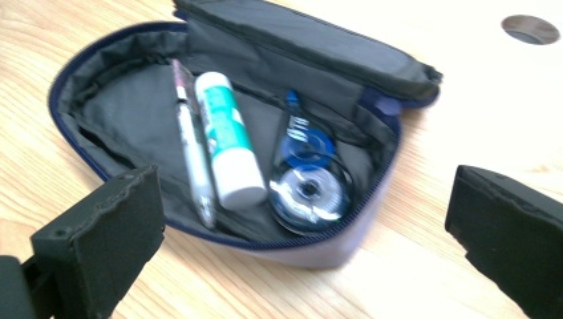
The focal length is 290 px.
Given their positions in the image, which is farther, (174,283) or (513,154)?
(513,154)

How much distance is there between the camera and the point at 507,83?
23.0 centimetres

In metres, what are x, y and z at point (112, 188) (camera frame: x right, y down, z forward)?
(-0.043, 0.007, 0.072)

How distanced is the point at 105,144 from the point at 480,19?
344mm

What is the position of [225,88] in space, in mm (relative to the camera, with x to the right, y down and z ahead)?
(-38, -48, 197)

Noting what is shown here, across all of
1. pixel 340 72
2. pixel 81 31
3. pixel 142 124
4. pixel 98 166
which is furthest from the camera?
pixel 81 31

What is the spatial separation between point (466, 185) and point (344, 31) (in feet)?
0.641

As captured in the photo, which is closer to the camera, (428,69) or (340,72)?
(340,72)

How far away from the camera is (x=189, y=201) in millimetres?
163

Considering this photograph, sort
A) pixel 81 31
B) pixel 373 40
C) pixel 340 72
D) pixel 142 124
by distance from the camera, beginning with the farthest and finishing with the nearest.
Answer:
pixel 81 31 > pixel 373 40 > pixel 142 124 > pixel 340 72

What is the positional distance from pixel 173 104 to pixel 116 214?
16.5 cm

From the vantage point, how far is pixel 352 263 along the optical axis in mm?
158

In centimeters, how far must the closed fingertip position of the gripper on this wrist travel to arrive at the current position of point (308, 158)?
5.8

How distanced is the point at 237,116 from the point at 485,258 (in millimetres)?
144

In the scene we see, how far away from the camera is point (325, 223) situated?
15.1 centimetres

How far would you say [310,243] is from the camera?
0.127 m

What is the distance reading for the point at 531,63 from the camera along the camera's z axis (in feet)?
0.794

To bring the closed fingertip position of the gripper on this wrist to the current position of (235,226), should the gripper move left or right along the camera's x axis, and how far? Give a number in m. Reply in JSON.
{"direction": "left", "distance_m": 0.034}

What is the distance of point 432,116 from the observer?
8.39 inches

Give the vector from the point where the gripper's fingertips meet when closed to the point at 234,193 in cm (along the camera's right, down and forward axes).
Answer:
(-3.3, 1.1, 4.0)

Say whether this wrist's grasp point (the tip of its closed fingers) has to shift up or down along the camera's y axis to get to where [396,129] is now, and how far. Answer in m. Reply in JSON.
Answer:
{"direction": "up", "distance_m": 0.023}

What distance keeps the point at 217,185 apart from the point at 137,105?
10.2 centimetres

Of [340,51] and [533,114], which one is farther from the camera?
[533,114]

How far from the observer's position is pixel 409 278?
153 mm

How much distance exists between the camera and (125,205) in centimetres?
7.0

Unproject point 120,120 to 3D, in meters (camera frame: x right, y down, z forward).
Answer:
(-0.111, -0.027, 0.198)
